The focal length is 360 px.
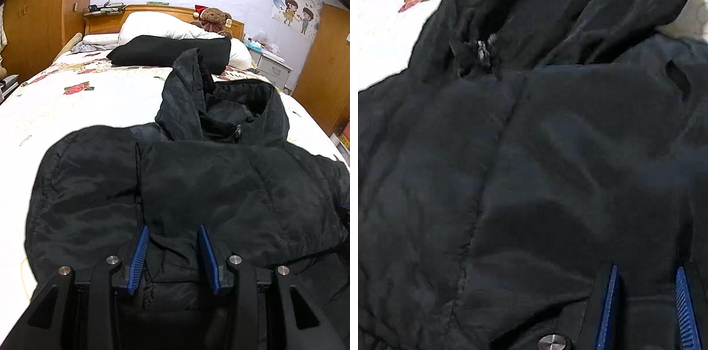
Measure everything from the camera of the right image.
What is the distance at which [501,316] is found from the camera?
133mm

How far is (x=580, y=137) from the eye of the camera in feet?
0.54

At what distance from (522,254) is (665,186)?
6.4 centimetres

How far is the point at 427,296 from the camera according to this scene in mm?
158

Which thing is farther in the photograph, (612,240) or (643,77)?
(643,77)

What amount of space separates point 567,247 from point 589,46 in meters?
0.13

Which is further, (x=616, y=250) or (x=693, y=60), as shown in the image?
(x=693, y=60)

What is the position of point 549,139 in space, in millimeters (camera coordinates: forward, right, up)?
(168, 8, 17)

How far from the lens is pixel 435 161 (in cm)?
19.6

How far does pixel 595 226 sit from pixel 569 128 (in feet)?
0.18

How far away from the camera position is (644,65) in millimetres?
194

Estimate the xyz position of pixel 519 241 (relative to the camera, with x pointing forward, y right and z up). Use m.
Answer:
(0.148, -0.006, -0.027)

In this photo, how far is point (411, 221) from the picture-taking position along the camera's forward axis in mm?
182

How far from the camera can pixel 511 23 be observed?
0.28m

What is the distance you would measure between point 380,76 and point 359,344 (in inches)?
14.64

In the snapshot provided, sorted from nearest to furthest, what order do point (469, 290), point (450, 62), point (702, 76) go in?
point (469, 290), point (702, 76), point (450, 62)

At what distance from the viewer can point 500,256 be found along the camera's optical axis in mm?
148

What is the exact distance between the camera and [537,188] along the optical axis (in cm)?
15.4

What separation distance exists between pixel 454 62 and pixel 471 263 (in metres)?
0.19

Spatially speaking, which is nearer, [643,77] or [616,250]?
[616,250]

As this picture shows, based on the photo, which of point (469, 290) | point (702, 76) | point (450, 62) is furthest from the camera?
point (450, 62)

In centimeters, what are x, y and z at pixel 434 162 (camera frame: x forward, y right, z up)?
(19.6, -5.6, 0.7)

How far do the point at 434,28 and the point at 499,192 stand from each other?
0.22 meters
